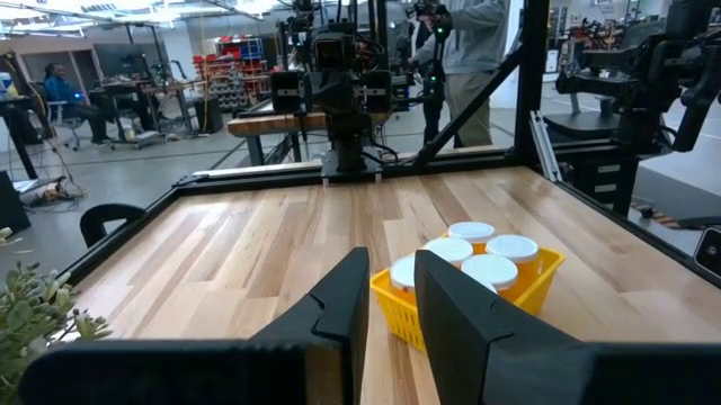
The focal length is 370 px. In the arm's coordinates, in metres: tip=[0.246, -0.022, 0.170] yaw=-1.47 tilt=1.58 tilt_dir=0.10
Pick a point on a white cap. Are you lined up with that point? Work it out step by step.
White cap: at (512, 246)
Going straight down, the gripper lands: below the image
Error right in the image ≈ 0.116 m
Error up in the image ≈ 0.206 m
Image right, in the arm's axes = (cos(yaw), sin(yaw)) = (cos(-1.47), sin(-1.47)) = (0.101, -0.995)
Image up, in the arm's axes = (-sin(yaw), cos(yaw)) = (0.995, 0.101)
Move = error right × image right + error up × image up = 0.116 × (0.101, -0.995) + 0.206 × (0.995, 0.101) = (0.217, -0.095) m
Target = tip + move = (0.246, -0.022) + (0.217, -0.095) = (0.463, -0.117) m
Length of the move = √(0.217² + (-0.095)²) = 0.237 m
Lined up (within 0.02 m)? 0.237 ≥ 0.02, so no
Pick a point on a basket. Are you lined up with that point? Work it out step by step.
Basket: at (399, 309)
Going straight down, the gripper lands: below the image
Error right in the image ≈ 0.008 m
Error up in the image ≈ 0.168 m
Image right, in the arm's axes = (cos(yaw), sin(yaw)) = (cos(-1.47), sin(-1.47)) = (0.101, -0.995)
Image up, in the arm's axes = (-sin(yaw), cos(yaw)) = (0.995, 0.101)
Move = error right × image right + error up × image up = 0.008 × (0.101, -0.995) + 0.168 × (0.995, 0.101) = (0.168, 0.009) m
Target = tip + move = (0.246, -0.022) + (0.168, 0.009) = (0.414, -0.013) m
Length of the move = √(0.168² + 0.009²) = 0.168 m
Lined up (within 0.02 m)? 0.168 ≥ 0.02, so no
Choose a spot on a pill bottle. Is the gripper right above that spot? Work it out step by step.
Pill bottle: at (477, 232)
Going straight down, the gripper lands: below the image
Error right in the image ≈ 0.093 m
Error up in the image ≈ 0.237 m
Image right, in the arm's axes = (cos(yaw), sin(yaw)) = (cos(-1.47), sin(-1.47)) = (0.101, -0.995)
Image up, in the arm's axes = (-sin(yaw), cos(yaw)) = (0.995, 0.101)
Move = error right × image right + error up × image up = 0.093 × (0.101, -0.995) + 0.237 × (0.995, 0.101) = (0.245, -0.069) m
Target = tip + move = (0.246, -0.022) + (0.245, -0.069) = (0.491, -0.091) m
Length of the move = √(0.245² + (-0.069)²) = 0.255 m
Lined up (within 0.02 m)? 0.255 ≥ 0.02, so no
